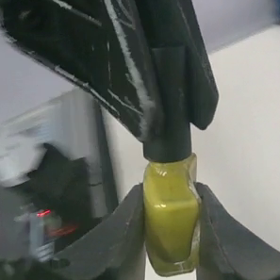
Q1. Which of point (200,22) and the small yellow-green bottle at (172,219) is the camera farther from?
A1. It would be point (200,22).

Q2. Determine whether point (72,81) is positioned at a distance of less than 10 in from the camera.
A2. yes

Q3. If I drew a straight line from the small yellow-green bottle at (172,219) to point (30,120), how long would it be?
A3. Estimated: 76.5 cm.

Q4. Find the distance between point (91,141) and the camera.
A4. Close to 71.6 cm.

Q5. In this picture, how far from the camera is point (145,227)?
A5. Point (145,227) sits about 11.7 cm away.

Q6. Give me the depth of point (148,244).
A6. Maybe 11.6 cm.

